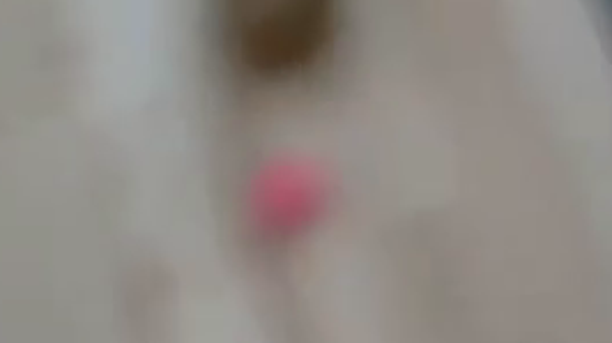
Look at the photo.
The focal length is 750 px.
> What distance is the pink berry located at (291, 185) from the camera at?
0.307 m
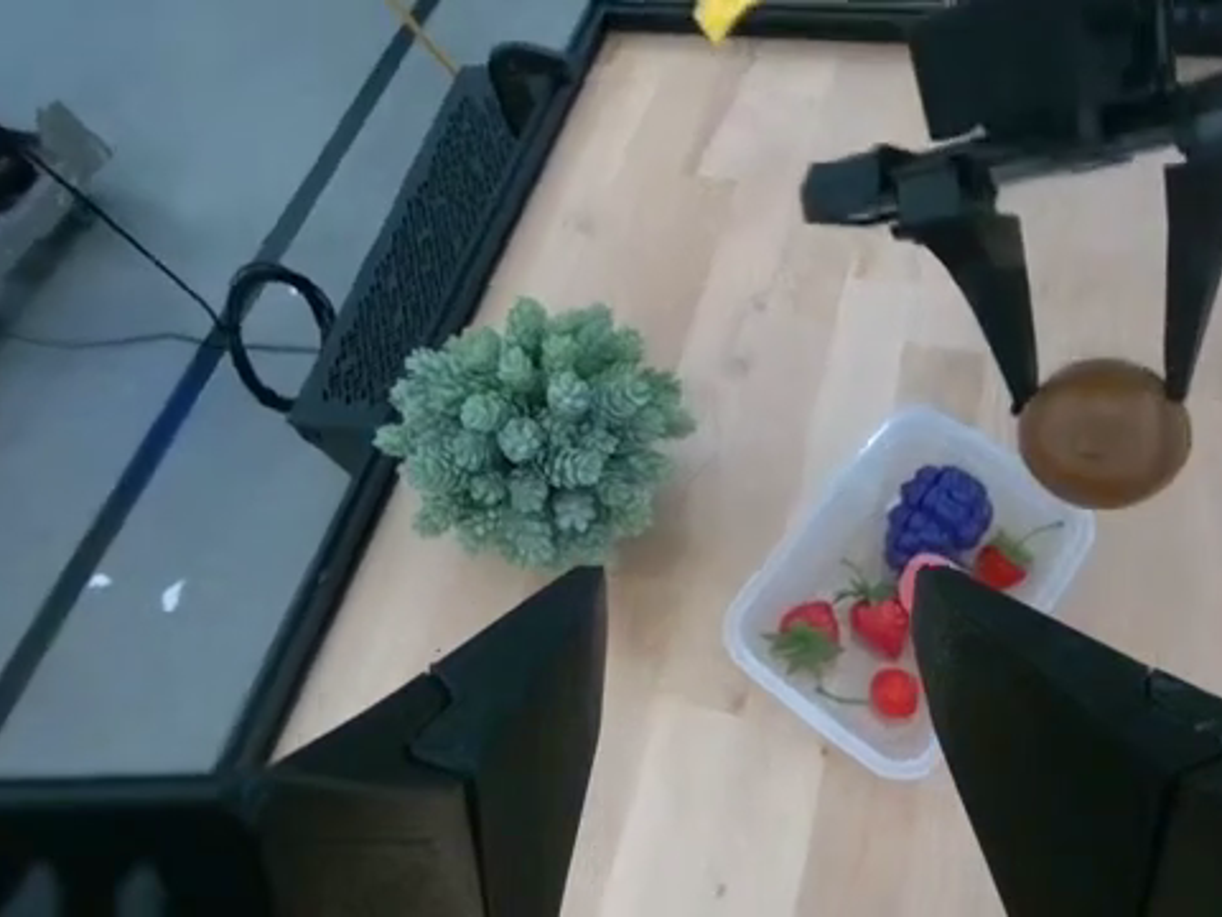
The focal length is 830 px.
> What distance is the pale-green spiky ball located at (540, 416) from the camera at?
0.401 m
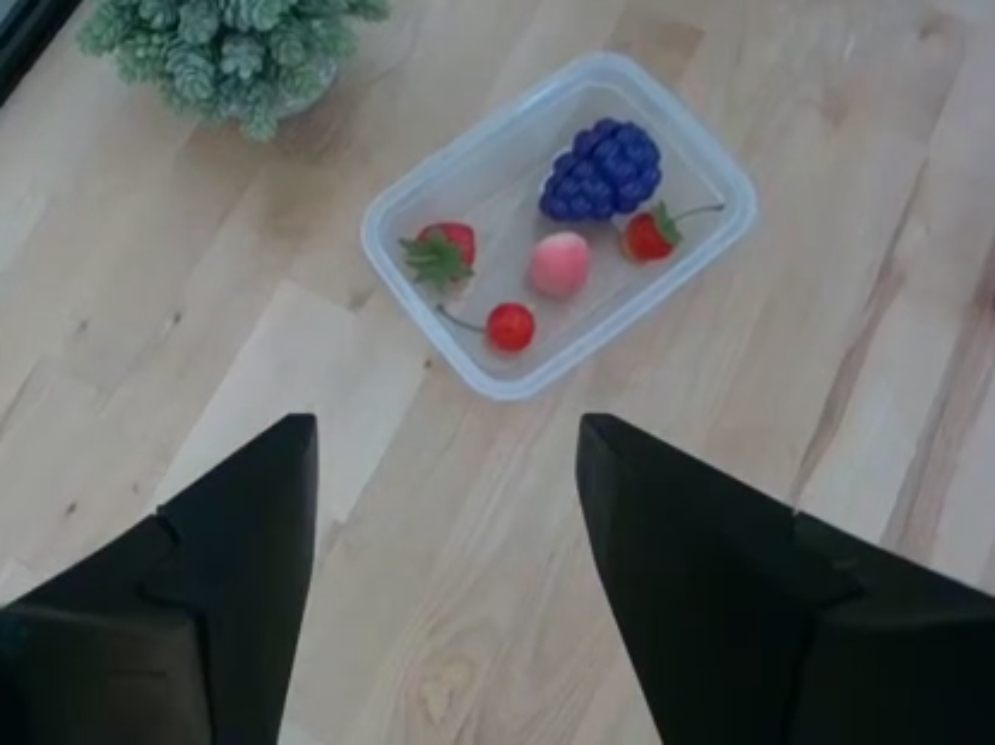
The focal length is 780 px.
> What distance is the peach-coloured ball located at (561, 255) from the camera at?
0.395 m
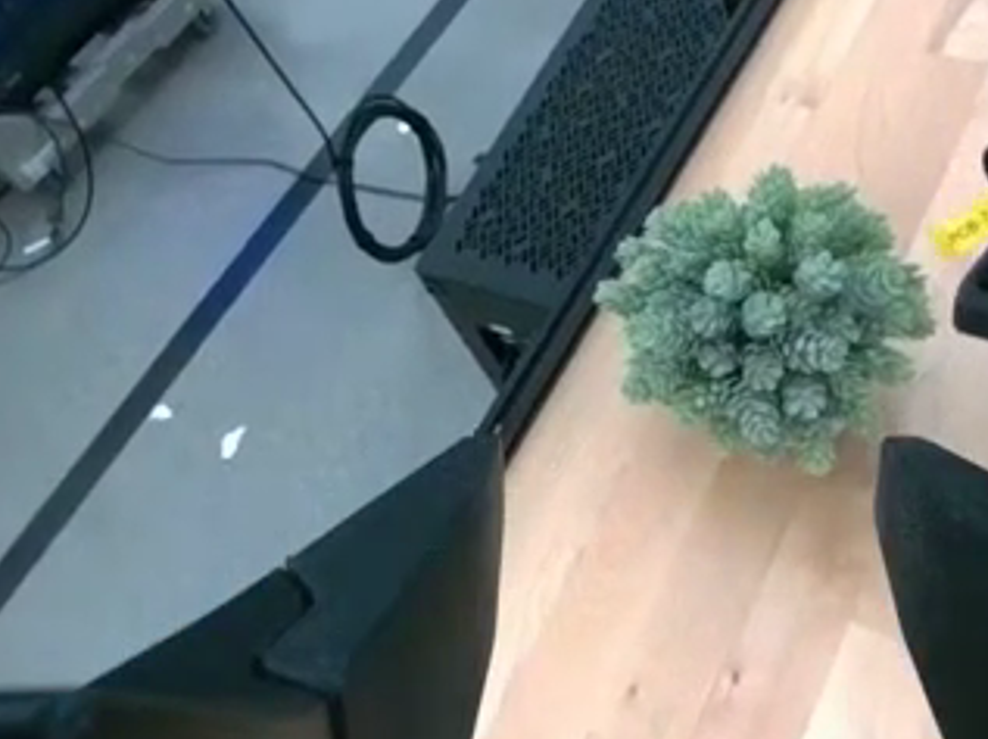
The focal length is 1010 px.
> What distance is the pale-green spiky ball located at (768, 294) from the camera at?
0.443 m
